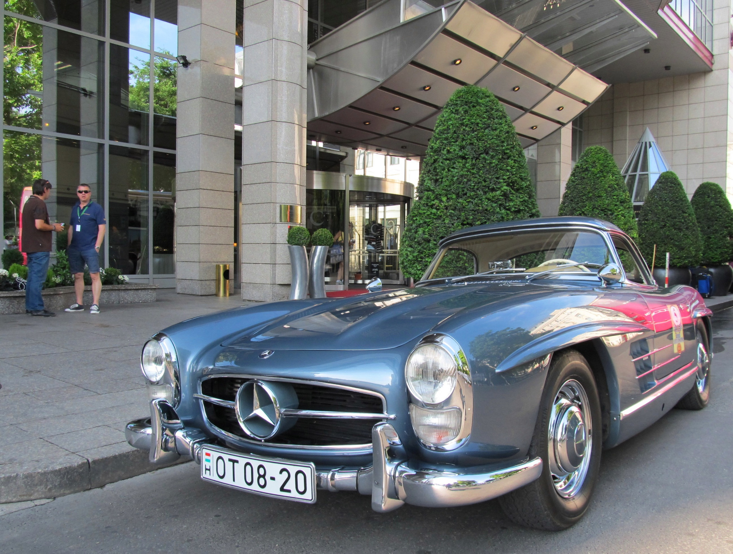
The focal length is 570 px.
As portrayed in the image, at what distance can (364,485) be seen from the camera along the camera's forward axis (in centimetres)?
197

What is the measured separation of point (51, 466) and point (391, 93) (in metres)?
13.0

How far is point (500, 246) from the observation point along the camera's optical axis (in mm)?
3943

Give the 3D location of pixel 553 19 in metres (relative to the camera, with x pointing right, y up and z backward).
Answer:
(5.22, 7.20, -16.05)

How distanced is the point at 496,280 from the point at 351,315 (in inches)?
43.5

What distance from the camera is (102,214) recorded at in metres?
8.53

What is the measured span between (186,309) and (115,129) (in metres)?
6.52

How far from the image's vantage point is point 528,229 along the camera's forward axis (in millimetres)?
3842

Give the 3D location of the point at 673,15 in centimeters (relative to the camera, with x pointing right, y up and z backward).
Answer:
(1212, 1034, -2269)

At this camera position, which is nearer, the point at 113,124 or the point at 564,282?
the point at 564,282

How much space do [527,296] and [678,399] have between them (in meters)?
1.86

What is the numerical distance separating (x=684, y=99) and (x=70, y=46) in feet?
92.9

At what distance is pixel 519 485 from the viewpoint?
79.4 inches

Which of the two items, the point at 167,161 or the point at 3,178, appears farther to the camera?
the point at 167,161

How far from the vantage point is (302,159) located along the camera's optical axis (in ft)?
38.0

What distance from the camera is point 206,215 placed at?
12.8 meters

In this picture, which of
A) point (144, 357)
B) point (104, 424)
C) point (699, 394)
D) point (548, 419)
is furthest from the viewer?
point (699, 394)

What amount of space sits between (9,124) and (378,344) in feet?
41.7

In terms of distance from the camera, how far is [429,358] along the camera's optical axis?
2025mm

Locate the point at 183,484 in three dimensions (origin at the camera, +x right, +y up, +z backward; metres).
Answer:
(-0.99, -1.12, -3.09)

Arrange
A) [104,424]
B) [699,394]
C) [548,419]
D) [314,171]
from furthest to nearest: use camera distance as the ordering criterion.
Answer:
[314,171], [699,394], [104,424], [548,419]

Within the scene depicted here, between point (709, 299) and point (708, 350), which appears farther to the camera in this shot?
point (709, 299)

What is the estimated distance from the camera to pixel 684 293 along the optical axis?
4.29 meters
